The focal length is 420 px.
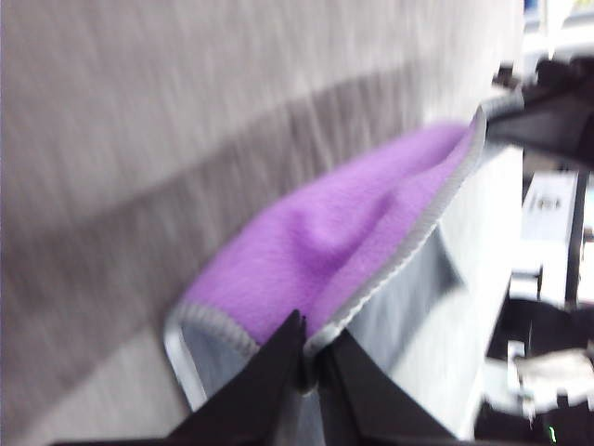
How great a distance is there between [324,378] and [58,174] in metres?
0.079

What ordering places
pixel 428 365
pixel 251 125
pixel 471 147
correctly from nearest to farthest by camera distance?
pixel 251 125, pixel 471 147, pixel 428 365

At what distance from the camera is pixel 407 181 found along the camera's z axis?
7.32 inches

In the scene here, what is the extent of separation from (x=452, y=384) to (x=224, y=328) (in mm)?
371

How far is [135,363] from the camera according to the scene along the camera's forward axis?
0.391 ft

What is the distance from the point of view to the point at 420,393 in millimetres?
342

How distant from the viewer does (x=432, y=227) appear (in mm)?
144

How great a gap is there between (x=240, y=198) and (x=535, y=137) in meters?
0.161

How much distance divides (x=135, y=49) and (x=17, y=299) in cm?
6.8

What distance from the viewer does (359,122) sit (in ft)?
0.713

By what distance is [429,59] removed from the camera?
0.298 m

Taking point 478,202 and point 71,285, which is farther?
point 478,202

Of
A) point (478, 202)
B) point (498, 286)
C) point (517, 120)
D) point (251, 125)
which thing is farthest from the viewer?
point (498, 286)

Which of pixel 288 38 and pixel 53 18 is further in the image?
pixel 288 38

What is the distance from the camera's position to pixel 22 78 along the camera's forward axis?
0.298ft

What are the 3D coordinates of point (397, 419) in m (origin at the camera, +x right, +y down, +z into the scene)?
(0.015, 0.034, 0.073)

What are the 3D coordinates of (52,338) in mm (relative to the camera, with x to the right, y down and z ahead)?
(-61, 27, 100)

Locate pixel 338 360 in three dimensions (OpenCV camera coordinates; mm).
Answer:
(7, 31, 94)

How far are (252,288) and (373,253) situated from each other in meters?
0.041

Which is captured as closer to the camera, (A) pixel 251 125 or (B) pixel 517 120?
(A) pixel 251 125

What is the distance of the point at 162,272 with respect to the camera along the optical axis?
125 millimetres

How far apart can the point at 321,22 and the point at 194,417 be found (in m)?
0.163

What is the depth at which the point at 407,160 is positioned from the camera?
0.207m
